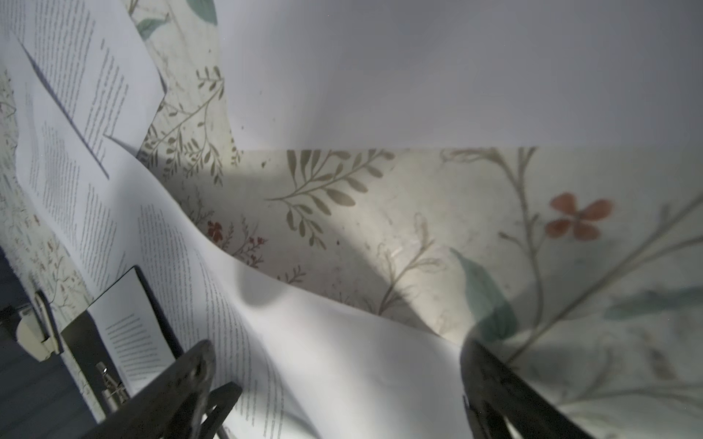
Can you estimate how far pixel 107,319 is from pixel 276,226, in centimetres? 33.7 cm
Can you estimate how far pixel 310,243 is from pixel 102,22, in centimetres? 18.6 cm
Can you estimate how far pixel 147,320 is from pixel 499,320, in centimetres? 29.2 cm
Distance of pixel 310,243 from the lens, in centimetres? 11.8 cm
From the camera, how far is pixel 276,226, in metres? 0.127 m
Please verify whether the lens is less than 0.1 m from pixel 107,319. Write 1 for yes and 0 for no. 0
